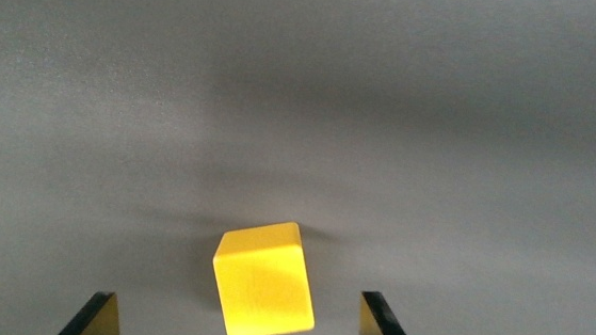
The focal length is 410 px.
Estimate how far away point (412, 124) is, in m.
0.262
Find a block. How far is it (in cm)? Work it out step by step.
Pixel: (264, 281)
Endpoints: (217, 289), (308, 274)
Size in pixels = √((308 - 217)² + (289 - 274)²) = 92 px
True size ≈ 4.9 cm
Distance from the camera = focal length · true size / size in pixels = 410 · 4.9 / 92 = 21.8 cm
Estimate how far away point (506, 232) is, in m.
0.267
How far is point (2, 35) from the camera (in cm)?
26.5
